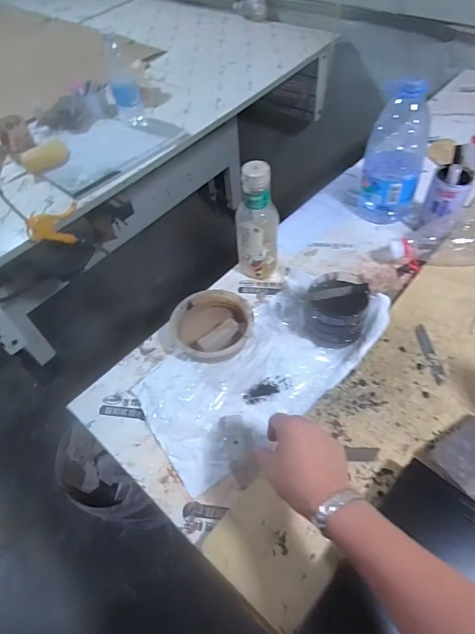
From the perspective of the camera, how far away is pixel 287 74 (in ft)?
4.05

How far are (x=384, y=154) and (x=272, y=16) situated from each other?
47.54 inches

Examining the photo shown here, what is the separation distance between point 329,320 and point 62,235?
0.61 meters

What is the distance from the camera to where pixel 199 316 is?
0.67m

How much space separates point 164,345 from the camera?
0.65m

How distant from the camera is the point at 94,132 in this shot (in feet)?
3.47

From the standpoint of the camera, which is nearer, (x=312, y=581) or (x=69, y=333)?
(x=312, y=581)

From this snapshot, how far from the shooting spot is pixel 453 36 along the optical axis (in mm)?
1224

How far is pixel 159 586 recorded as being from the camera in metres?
1.16

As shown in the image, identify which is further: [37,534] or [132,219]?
[132,219]

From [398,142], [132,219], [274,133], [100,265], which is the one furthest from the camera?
[274,133]

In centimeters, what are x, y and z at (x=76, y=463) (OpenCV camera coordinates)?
(-43.2, 39.3, 107.2)

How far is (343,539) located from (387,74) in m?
1.56

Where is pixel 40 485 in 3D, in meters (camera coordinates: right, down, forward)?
(-0.693, 0.593, 1.404)

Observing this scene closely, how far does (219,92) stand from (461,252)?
33.28 inches

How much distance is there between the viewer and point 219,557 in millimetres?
450

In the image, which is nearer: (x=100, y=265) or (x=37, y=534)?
(x=37, y=534)

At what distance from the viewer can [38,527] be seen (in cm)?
133.8

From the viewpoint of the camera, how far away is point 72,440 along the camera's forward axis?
1.08 m

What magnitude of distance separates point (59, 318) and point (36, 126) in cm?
85.9

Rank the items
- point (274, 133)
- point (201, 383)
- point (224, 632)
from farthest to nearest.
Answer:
1. point (274, 133)
2. point (224, 632)
3. point (201, 383)

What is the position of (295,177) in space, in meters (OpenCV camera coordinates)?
(0.298, -0.721, 2.068)

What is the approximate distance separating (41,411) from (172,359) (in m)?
1.15
